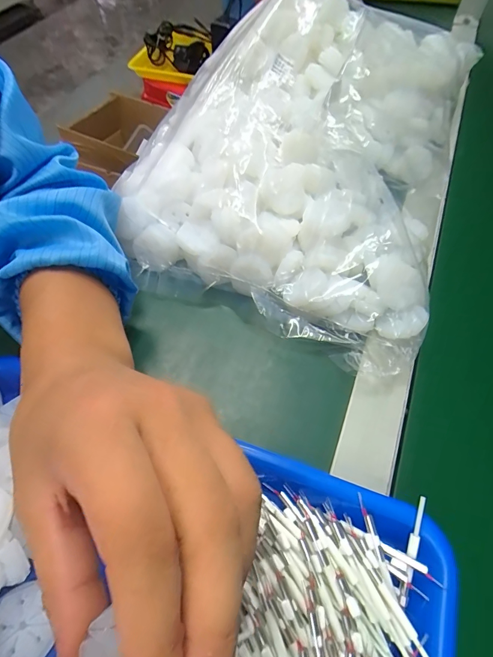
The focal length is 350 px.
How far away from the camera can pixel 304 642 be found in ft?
0.549

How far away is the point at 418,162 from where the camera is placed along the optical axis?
40.6 cm

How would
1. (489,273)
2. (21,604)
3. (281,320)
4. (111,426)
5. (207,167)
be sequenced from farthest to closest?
1. (489,273)
2. (207,167)
3. (281,320)
4. (21,604)
5. (111,426)

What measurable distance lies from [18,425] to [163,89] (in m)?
0.973

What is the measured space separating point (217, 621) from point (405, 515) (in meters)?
0.145

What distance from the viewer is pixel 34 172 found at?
25.1 centimetres

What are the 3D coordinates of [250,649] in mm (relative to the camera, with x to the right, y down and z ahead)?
(2, 160, 166)

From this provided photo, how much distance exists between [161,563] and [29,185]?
0.865 ft

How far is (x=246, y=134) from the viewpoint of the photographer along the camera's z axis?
12.41 inches

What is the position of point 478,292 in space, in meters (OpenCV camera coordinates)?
(0.610, -0.095, 0.936)

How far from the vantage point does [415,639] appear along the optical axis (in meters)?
0.166

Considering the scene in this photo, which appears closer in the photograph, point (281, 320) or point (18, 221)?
point (18, 221)

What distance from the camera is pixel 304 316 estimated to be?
283mm

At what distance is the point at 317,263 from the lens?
0.289m

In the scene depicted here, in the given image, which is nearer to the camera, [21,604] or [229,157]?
[21,604]

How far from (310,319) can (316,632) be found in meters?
0.197

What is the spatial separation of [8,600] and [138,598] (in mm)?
159

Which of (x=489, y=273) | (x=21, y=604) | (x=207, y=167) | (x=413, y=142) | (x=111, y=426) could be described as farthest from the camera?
(x=489, y=273)

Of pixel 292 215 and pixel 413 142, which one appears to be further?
pixel 413 142

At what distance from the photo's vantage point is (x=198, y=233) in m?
0.305

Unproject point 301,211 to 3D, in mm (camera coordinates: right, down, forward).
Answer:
(48, -102, 308)

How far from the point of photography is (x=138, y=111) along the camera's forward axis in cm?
90.4
